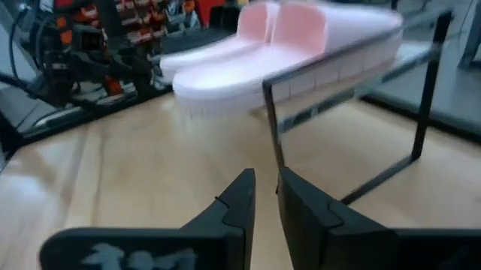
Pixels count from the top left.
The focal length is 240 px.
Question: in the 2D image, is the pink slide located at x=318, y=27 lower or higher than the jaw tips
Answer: In the 2D image, the pink slide located at x=318, y=27 appears higher than the jaw tips.

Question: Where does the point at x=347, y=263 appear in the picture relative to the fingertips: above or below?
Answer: In the picture, the point at x=347, y=263 is below the fingertips.

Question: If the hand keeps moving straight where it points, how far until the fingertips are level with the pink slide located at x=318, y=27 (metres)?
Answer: Around 0.147 m forward.

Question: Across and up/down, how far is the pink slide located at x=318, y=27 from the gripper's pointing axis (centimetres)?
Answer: It's 5.9 cm right and 7.2 cm up in the gripper's frame.

